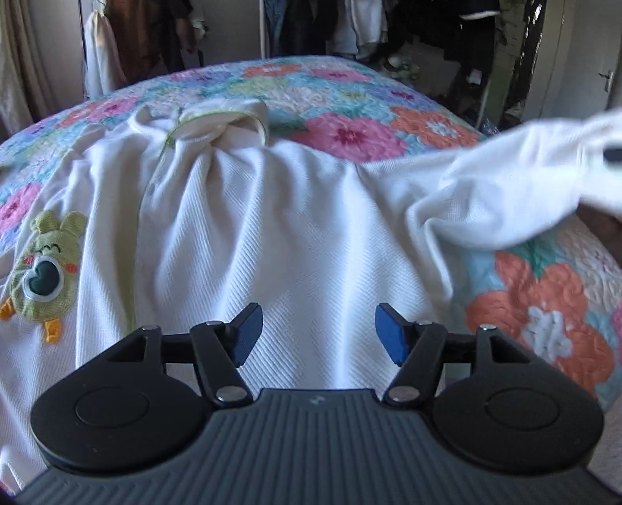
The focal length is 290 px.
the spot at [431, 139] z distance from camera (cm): 39.7
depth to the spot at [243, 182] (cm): 29.1
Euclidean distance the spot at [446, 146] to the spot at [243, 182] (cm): 30.0
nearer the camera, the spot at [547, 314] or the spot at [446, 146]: spot at [547, 314]
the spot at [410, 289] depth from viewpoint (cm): 20.7
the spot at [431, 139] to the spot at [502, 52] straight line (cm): 194.1
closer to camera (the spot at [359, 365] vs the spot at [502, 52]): spot at [359, 365]
